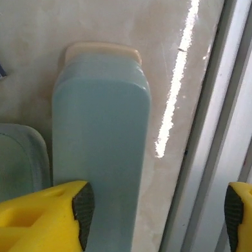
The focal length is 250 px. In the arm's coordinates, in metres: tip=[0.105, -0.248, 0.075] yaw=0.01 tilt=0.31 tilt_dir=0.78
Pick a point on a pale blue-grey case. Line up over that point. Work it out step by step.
Pale blue-grey case: at (102, 139)
Spot straight below the gripper: (132, 131)
Error right in the image ≈ -0.019 m
Error up in the image ≈ 0.022 m (measured in the arm's xy plane; from this camera angle, the point appears below the landing spot)
Image right, in the arm's axes = (cos(yaw), sin(yaw)) = (cos(0.01), sin(0.01)) = (1.000, 0.010)
Image up, in the arm's axes = (-sin(yaw), cos(yaw)) = (-0.010, 1.000)
Move = error right × image right + error up × image up = -0.019 × (1.000, 0.010) + 0.022 × (-0.010, 1.000) = (-0.019, 0.022) m
Goal = tip + move = (0.105, -0.248) + (-0.019, 0.022) = (0.086, -0.226) m
Distance to move = √((-0.019)² + 0.022²) = 0.029 m
Lined up to begin with (within 0.02 m)? 0.029 ≥ 0.02, so no
